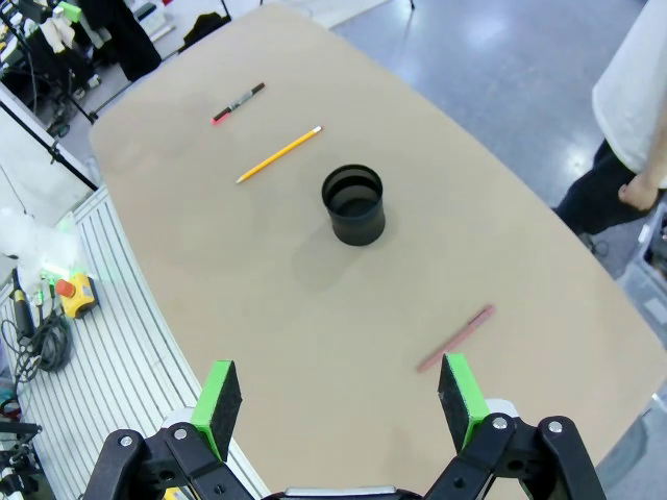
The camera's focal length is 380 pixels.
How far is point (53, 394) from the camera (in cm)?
71.9
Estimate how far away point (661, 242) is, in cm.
113.8
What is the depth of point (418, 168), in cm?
59.8
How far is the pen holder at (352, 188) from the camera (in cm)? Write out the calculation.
True size ≈ 11.7 cm
Opposite edges: (350, 164), (356, 244)
Apparent size = √((356 − 350)² + (244 − 164)²) = 80 px
Depth = focal length × true size ÷ apparent size = 380 × 11.7 ÷ 80 = 55.6 cm
